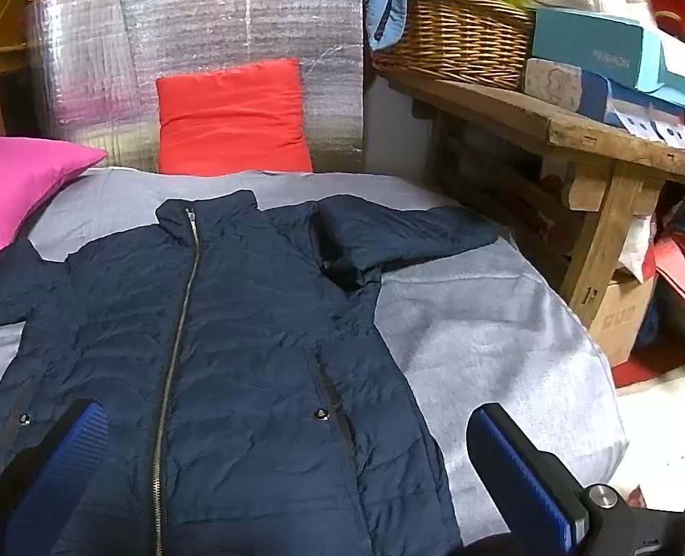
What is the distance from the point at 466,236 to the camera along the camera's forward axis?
71.5cm

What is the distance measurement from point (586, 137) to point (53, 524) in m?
0.678

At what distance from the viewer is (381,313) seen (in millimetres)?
546

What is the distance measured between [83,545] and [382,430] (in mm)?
280

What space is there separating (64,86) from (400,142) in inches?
41.66

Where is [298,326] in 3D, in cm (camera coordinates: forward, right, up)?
(48.3, -4.9, -5.4)

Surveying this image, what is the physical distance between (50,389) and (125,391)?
0.294ft

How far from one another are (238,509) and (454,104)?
797 millimetres

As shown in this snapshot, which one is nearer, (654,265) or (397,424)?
(397,424)

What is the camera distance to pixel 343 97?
1199mm

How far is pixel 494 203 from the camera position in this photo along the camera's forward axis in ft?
3.677

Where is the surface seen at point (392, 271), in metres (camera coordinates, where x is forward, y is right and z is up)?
(0.636, 0.074, 0.010)

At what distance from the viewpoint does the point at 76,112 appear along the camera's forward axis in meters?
1.057

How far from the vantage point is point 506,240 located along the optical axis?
77.5 cm

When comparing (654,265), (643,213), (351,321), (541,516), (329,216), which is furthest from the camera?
(654,265)

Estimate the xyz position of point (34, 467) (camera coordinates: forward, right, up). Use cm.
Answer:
(7.0, -6.6, -4.2)

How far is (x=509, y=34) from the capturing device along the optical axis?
29.74 inches

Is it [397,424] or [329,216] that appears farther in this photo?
[329,216]

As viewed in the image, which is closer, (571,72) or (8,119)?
(571,72)

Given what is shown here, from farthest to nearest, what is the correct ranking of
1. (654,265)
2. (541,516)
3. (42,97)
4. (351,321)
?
(42,97), (654,265), (351,321), (541,516)

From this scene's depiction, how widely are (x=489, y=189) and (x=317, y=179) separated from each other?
513 mm

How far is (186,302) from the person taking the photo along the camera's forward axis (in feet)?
1.750

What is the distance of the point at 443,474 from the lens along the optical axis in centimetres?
33.6
